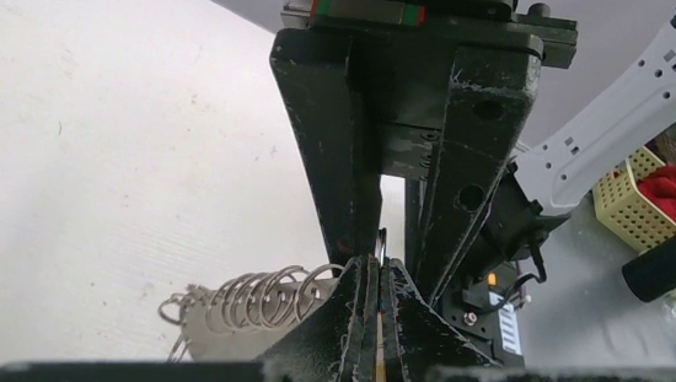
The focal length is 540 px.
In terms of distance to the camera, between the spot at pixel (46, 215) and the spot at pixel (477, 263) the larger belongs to the spot at pixel (477, 263).
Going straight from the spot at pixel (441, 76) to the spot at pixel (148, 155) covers 40 cm.
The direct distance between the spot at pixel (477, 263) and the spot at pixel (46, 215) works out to 42 cm.
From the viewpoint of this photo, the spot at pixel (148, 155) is 49 cm away.
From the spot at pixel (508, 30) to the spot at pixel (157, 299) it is 36 cm.
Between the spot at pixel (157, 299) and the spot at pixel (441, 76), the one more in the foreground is the spot at pixel (441, 76).
